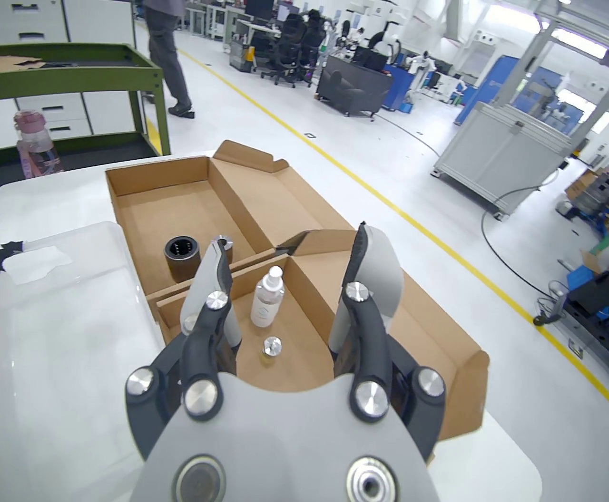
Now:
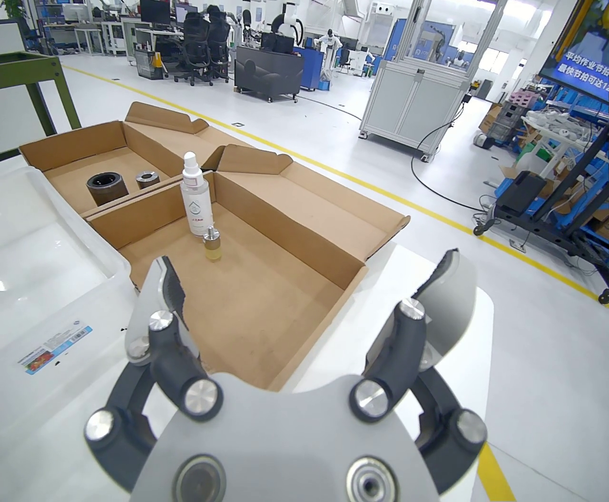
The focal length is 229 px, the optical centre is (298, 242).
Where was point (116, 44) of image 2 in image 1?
[216, 29]
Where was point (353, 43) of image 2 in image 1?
[446, 68]
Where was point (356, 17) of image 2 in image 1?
[455, 41]
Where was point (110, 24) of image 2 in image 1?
[215, 9]
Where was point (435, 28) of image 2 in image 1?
[546, 81]
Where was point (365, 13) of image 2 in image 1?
[466, 39]
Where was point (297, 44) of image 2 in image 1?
[389, 63]
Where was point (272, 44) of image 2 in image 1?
[365, 59]
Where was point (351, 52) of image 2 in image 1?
[442, 76]
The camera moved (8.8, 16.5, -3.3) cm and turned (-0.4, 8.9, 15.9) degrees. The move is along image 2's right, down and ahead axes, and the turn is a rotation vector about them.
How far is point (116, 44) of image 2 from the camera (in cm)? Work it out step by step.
In image 1: (216, 29)
Lens distortion: too large to triangulate
Depth ≈ 424.3 cm
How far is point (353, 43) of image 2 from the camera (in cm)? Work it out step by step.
In image 1: (446, 68)
Lens distortion: too large to triangulate
Depth ≈ 576.2 cm
